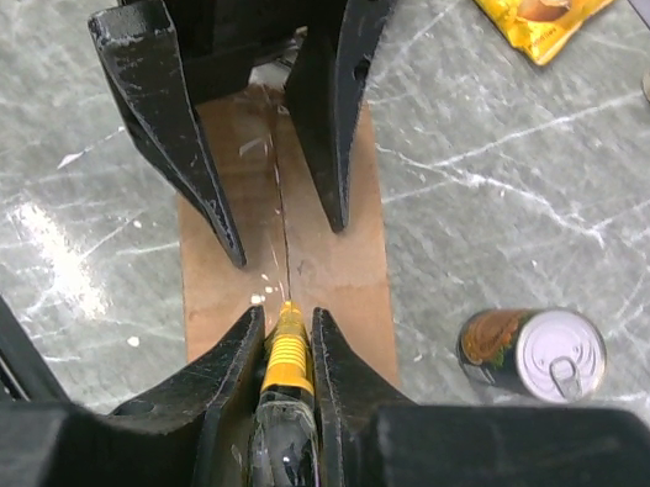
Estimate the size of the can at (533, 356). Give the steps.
Real size ≈ 11.9 cm
Opposite edges: (459, 356), (606, 356)
Size in the image = 606 - 459 = 147 px
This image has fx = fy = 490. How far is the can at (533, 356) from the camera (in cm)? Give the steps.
Depth = focal length × real size / size in the image = 490 × 11.9 / 147 = 39.7 cm
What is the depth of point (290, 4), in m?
0.173
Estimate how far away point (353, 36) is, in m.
0.173
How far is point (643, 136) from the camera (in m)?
0.513
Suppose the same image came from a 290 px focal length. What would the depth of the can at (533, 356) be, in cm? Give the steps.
Depth = focal length × real size / size in the image = 290 × 11.9 / 147 = 23.5 cm
